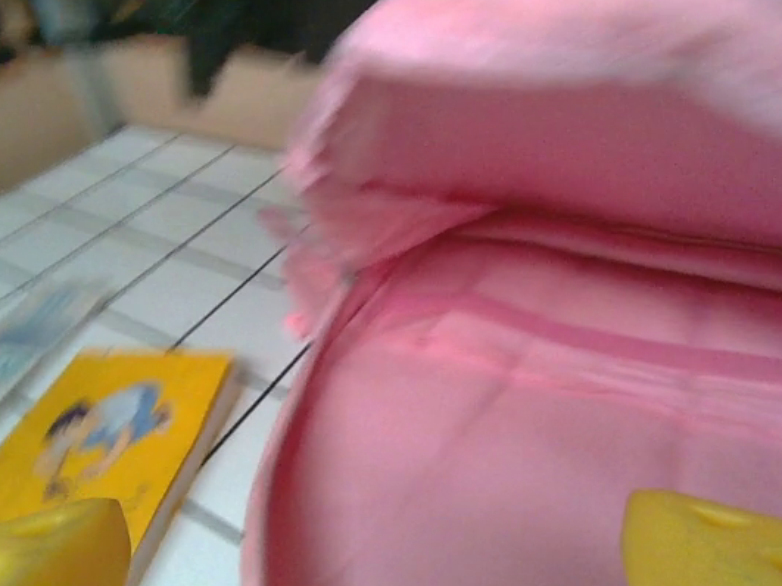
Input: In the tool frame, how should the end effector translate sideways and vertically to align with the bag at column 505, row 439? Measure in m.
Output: Right by 0.073 m, then down by 0.119 m.
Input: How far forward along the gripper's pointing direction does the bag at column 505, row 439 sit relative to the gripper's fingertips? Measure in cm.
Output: 16.9 cm.
